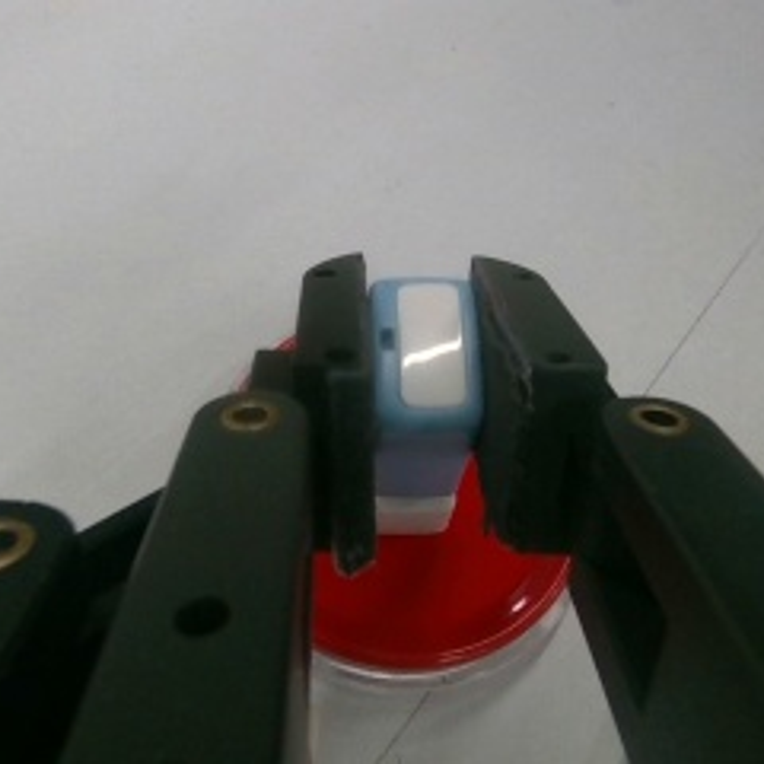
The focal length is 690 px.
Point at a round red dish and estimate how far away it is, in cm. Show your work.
Position in the image: (450, 596)
Opposite edges: (401, 535), (474, 659)
Apparent size = √((474 - 401)² + (659 - 535)²) = 144 px
True size ≈ 2.5 cm
Distance from the camera = focal length × true size / apparent size = 690 × 2.5 / 144 = 12.0 cm
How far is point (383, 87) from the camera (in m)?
0.210
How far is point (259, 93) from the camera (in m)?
0.203
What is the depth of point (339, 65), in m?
0.213
